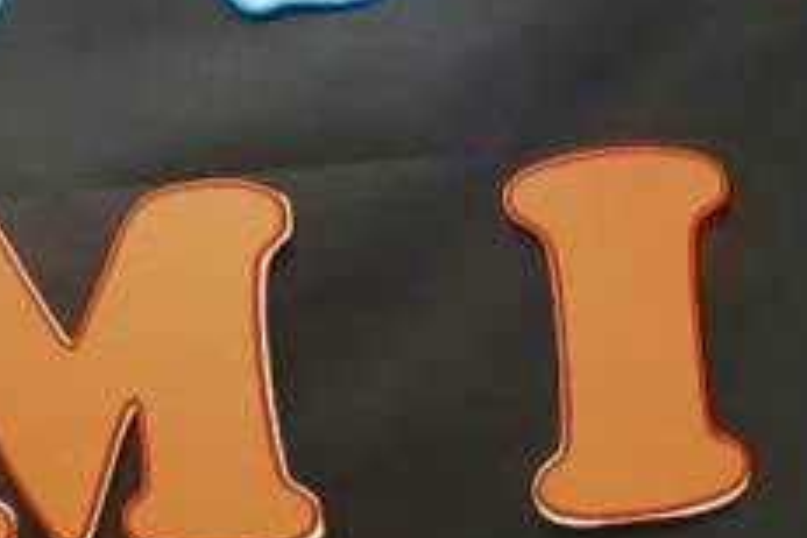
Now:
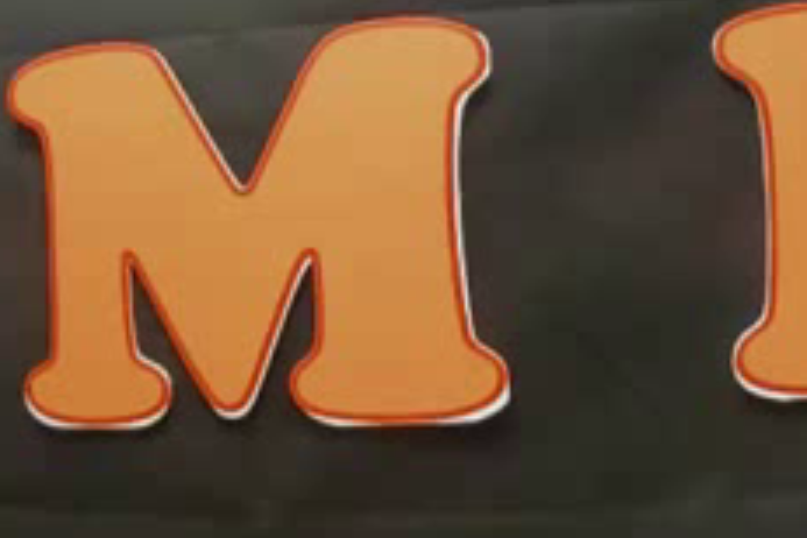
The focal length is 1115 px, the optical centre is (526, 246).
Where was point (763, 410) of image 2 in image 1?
[564, 536]
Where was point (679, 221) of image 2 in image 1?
[477, 364]
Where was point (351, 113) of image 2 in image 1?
[166, 270]
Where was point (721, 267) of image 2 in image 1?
[519, 405]
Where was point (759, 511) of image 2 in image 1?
out of view
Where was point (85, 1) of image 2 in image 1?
out of view
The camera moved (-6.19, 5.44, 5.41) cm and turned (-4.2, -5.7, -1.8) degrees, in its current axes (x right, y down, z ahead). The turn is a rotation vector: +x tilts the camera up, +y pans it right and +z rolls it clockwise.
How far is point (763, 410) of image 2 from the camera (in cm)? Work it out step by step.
In image 1: (564, 536)
Lens distortion: too large to triangulate
Depth by eye ≈ 72.5 cm
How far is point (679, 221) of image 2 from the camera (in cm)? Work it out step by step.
In image 1: (477, 364)
Lens distortion: too large to triangulate
Depth by eye ≈ 73.5 cm
